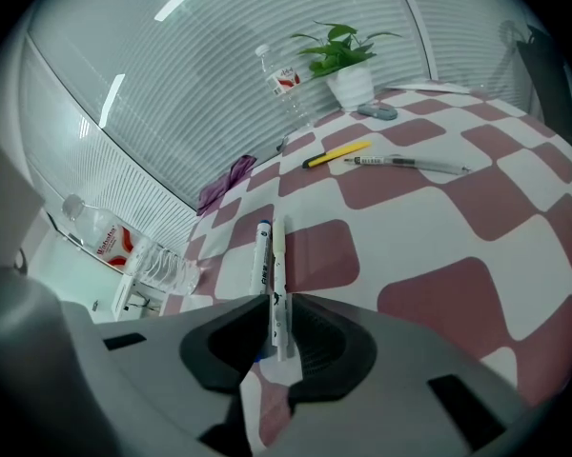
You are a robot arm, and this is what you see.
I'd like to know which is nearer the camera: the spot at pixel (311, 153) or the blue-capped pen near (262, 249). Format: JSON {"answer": "blue-capped pen near (262, 249)"}
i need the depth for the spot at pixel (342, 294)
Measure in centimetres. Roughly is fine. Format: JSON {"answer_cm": 10}
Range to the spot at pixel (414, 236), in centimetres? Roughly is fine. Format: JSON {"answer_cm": 9}
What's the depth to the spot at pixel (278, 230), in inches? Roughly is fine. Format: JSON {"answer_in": 6}
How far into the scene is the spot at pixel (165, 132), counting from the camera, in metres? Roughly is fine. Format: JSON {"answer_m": 0.36}
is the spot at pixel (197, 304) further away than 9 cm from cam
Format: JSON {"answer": true}
